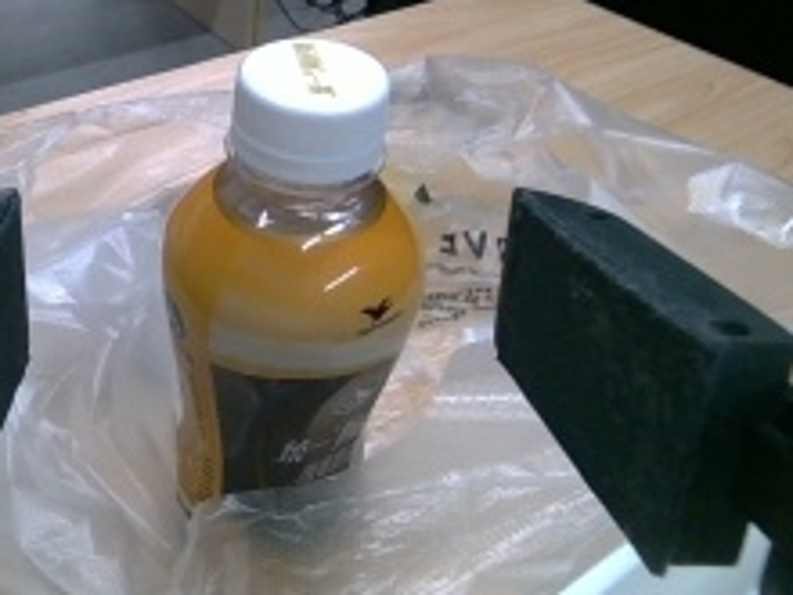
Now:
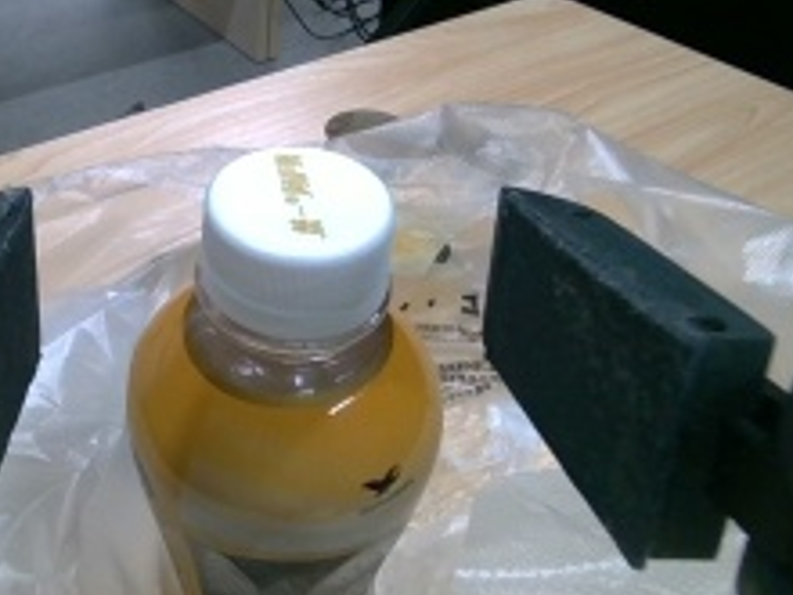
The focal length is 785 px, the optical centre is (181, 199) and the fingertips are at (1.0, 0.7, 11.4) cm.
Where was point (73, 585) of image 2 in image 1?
[107, 435]
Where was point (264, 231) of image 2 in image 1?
[288, 93]
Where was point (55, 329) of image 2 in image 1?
[78, 247]
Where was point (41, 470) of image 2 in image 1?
[78, 338]
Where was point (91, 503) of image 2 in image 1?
[120, 372]
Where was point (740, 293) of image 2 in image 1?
[686, 226]
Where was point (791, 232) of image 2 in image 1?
[731, 169]
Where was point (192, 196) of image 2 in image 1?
[202, 131]
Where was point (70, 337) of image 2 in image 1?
[91, 249]
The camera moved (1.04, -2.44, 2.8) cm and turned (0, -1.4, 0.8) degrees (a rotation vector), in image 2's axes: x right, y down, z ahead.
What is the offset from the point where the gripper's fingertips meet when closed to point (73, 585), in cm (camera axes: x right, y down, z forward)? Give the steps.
Match in image 1: (107, 435)
Lens distortion: small
Without the rotation = (107, 435) rotated by (0, 1.4, -0.8) degrees = (130, 435)
Shift in y = 435 - 585 = -150 px
Pixels from centre = 435 - 199 = 236 px
Depth = (focal length * move down - pixels from centre * move ahead) / shift = (785 * (-2.44) - 236 * 2.8) / (-150) = (-1915.4 - 660.8) / (-150) = -2576.2 / (-150) = 17.2 cm
Right of the camera = (x - centre x) * depth / focal length = (73 - 181) * 17.2 / 785 = -2.4 cm
Down from the camera = (y - centre y) * depth / focal length = (585 - 199) * 17.2 / 785 = 8.5 cm
Offset = (right, down, depth) - fingertips = (-2.4, 8.5, 17.2) - (1.0, 0.7, 11.4) = (-3.4, 7.8, 5.8) cm
Between the fingers? no
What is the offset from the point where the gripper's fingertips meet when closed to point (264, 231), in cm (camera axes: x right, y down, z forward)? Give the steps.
Match in image 1: (288, 93)
Lens distortion: small
Without the rotation = (288, 93) rotated by (0, 1.4, -0.8) degrees = (306, 91)
Shift in y = 91 - 231 = -140 px
Pixels from centre = 91 - 199 = -108 px
Depth = (focal length * move down - pixels from centre * move ahead) / shift = (785 * (-2.44) - (-108) * 2.8) / (-140) = (-1915.4 - (-302.4)) / (-140) = -1613 / (-140) = 11.5 cm
Right of the camera = (x - centre x) * depth / focal length = (264 - 181) * 11.5 / 785 = 1.2 cm
Down from the camera = (y - centre y) * depth / focal length = (231 - 199) * 11.5 / 785 = 0.5 cm
Offset = (right, down, depth) - fingertips = (1.2, 0.5, 11.5) - (1.0, 0.7, 11.4) = (0.2, -0.2, 0.1) cm
Between the fingers? yes
